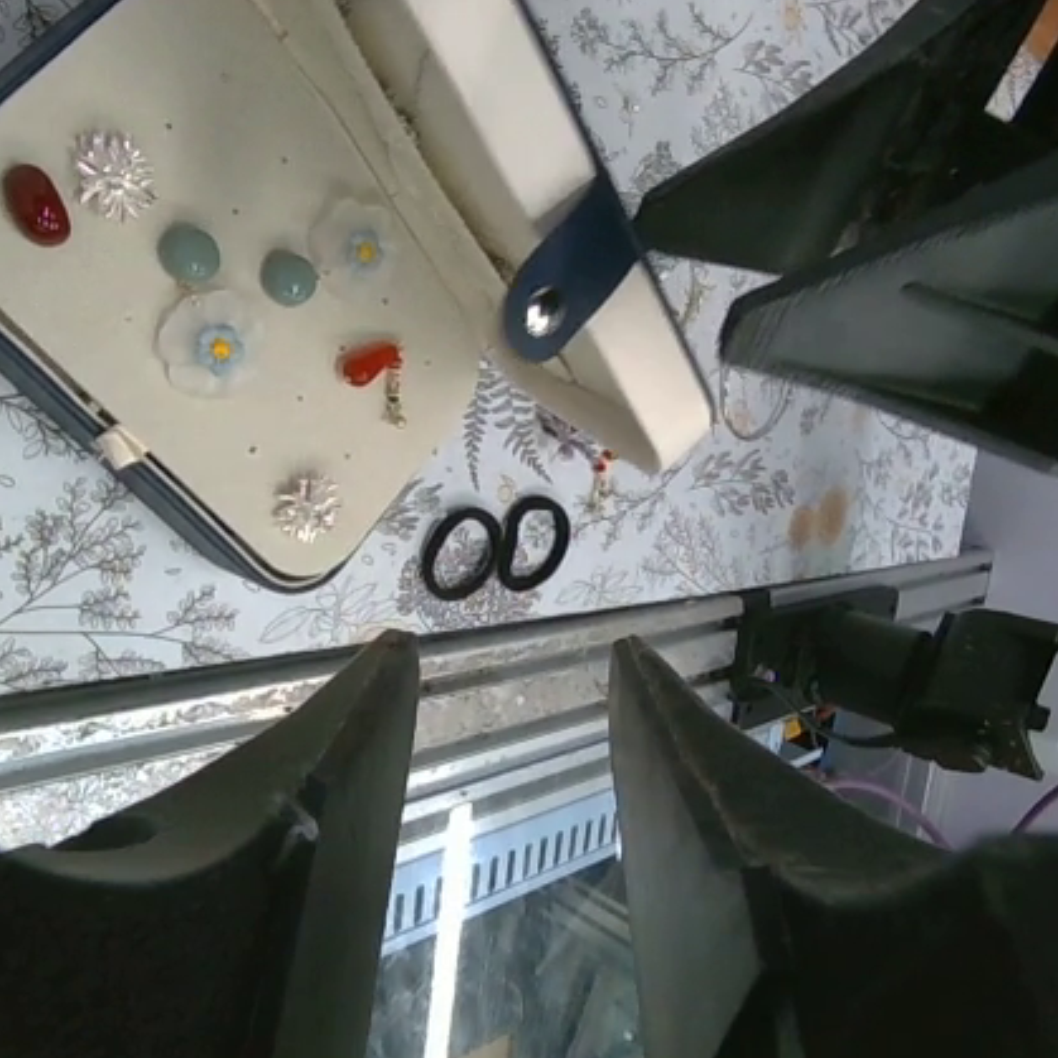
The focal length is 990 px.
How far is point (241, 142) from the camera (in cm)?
25.9
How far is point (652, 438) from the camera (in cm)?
24.7
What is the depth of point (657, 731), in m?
0.10
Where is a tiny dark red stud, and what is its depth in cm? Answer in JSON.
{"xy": [39, 208], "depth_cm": 22.7}
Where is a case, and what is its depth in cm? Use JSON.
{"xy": [273, 82], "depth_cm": 26.3}
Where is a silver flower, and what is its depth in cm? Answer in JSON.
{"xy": [117, 170], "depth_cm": 23.8}
